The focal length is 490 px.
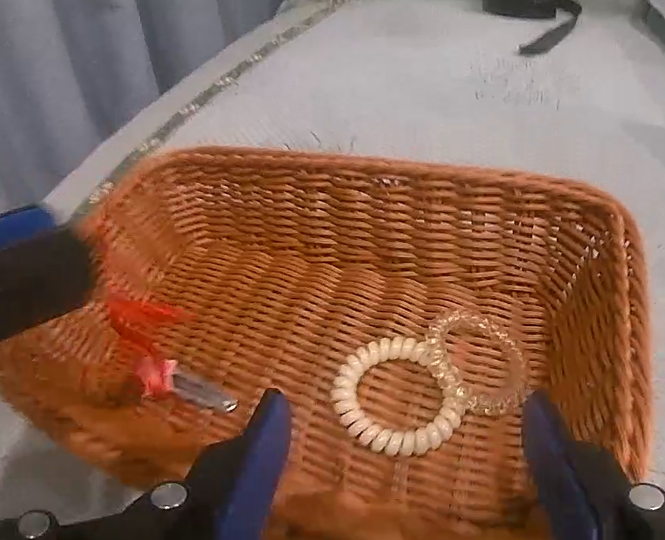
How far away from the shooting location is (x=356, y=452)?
19.4 cm

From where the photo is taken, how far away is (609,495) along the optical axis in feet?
0.23

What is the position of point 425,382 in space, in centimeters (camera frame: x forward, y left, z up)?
(20.5, -4.0, -4.9)

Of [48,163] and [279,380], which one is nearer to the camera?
[279,380]

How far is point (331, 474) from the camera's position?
190 millimetres

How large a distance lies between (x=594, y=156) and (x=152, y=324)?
1.161ft

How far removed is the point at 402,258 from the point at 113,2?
0.62 m

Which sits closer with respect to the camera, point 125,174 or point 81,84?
point 125,174

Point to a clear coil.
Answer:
(482, 360)

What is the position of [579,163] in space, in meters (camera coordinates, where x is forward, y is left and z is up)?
(0.348, -0.195, 0.088)

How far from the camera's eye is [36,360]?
21.6 centimetres

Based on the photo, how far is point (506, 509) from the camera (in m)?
0.17

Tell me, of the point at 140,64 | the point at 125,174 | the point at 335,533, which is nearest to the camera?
the point at 335,533

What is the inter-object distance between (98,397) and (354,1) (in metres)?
0.90

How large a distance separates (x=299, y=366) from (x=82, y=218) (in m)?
0.29

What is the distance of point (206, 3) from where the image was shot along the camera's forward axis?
74.4 centimetres

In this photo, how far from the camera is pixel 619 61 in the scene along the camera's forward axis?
20.79 inches

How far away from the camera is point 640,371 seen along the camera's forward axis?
5.49 inches
